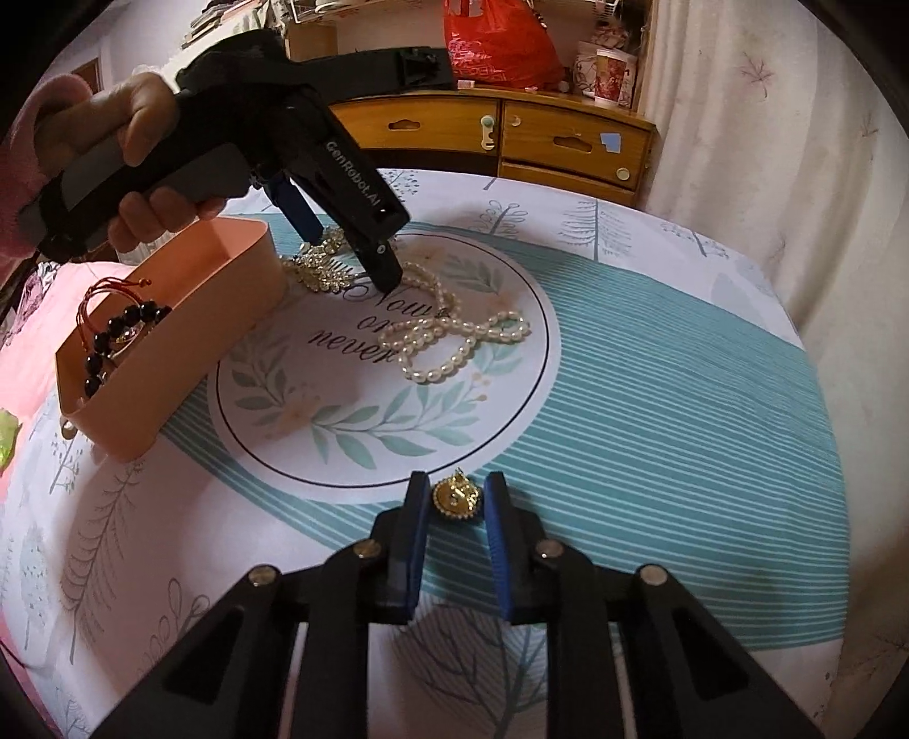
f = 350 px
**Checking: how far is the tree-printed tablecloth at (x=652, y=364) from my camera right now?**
Approx. 6.6 in.

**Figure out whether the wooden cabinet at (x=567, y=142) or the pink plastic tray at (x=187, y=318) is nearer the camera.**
The pink plastic tray.

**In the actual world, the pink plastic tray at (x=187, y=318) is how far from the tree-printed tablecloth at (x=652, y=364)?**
Approx. 9.9 in.

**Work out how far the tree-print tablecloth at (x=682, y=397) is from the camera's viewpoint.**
Approx. 6.1 in.

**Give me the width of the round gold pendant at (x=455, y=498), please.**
Approx. 0.8 in.

